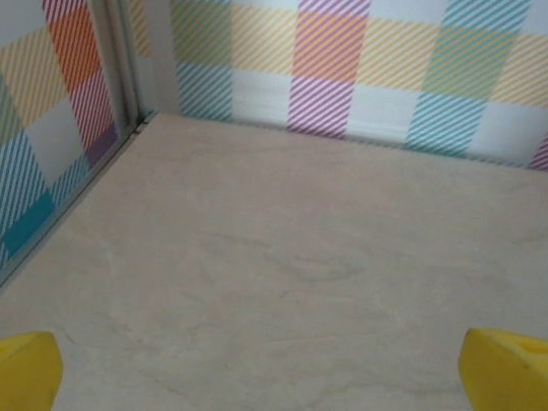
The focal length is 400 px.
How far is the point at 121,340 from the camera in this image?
1.093ft

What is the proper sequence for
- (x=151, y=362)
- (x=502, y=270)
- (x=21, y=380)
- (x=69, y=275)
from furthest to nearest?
(x=502, y=270) > (x=69, y=275) > (x=151, y=362) > (x=21, y=380)

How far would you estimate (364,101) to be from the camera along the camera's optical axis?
562 mm

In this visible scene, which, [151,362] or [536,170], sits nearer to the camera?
[151,362]

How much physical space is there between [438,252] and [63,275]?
0.385 m

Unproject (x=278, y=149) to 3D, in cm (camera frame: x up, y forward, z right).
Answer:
(7.8, 55.8, 0.6)

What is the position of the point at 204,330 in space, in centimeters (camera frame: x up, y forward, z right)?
(-10.9, 34.6, -6.1)

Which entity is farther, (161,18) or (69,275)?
(161,18)

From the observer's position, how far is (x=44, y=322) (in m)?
0.340

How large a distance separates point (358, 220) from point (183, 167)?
23.1cm

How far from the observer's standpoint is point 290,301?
0.374 m

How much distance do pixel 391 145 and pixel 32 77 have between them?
477 millimetres

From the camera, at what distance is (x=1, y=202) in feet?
1.359

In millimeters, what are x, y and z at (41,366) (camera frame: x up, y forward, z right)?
(-35, 84, -51)

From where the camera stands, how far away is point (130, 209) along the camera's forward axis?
0.452 meters

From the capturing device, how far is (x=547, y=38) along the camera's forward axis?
47.3 cm

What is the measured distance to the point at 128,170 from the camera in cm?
50.3

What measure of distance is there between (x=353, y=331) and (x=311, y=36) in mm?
371

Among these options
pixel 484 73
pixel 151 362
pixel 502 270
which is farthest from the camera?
pixel 484 73

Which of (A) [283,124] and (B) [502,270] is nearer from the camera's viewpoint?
(B) [502,270]

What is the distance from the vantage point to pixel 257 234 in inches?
17.10

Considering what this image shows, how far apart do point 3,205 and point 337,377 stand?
38.4 cm

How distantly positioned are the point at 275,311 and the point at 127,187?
245 millimetres
